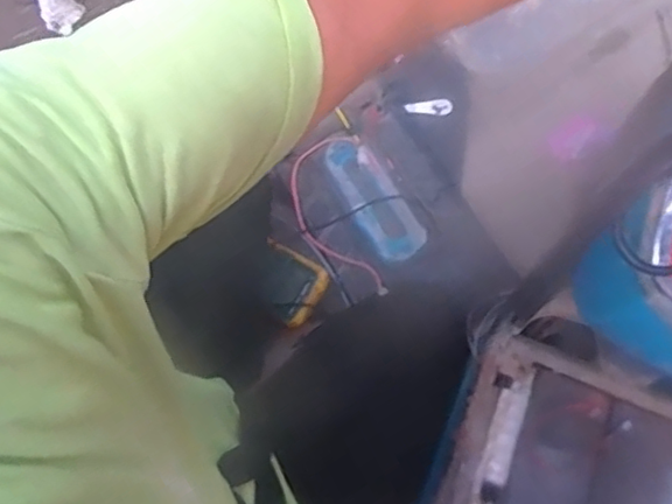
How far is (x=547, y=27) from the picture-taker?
46.86 inches

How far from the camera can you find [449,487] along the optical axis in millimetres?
650

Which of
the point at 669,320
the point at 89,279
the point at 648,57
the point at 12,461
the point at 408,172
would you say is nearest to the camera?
the point at 12,461

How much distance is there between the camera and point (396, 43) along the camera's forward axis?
0.300 m

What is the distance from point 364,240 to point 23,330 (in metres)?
0.797

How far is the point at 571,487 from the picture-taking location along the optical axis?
0.661m

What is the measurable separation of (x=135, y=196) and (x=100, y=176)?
1.5 centimetres

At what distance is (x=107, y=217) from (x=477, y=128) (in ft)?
3.238

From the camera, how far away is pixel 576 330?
744mm

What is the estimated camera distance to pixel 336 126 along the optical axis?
1.089m

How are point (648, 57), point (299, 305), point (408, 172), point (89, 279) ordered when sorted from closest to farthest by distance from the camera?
1. point (89, 279)
2. point (299, 305)
3. point (408, 172)
4. point (648, 57)

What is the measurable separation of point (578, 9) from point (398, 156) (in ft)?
1.453

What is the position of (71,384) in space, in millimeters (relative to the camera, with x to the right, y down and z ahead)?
(-95, 47, 245)

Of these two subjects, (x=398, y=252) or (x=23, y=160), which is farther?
(x=398, y=252)

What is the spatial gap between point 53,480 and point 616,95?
1171mm

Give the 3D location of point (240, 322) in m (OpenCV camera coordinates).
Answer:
(-0.126, 0.094, 0.909)

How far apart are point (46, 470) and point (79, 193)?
9.5 centimetres

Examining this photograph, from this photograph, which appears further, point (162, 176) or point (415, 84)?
point (415, 84)

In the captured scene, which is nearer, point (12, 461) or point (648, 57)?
point (12, 461)

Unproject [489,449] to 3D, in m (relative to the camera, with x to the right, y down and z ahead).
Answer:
(0.153, 0.198, 0.683)

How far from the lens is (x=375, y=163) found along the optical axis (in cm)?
107.1

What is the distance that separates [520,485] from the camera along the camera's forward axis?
0.659 metres

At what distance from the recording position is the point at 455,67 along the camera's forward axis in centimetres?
116.7
